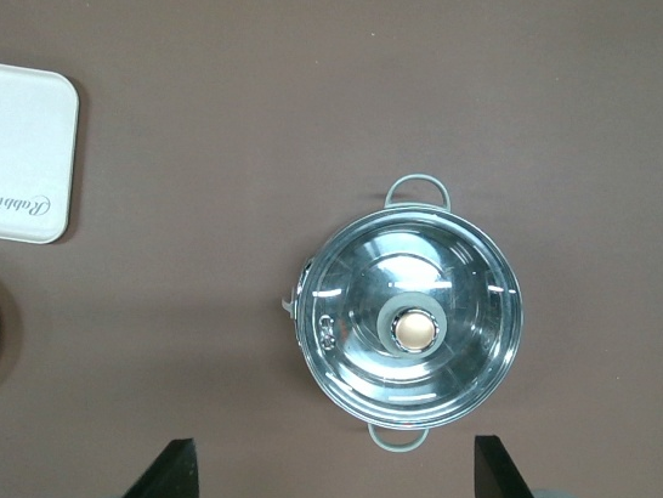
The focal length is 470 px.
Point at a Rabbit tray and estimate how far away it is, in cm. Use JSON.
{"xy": [18, 151], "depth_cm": 60.6}
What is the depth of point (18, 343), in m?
0.630
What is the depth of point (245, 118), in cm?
61.1
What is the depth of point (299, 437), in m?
0.646
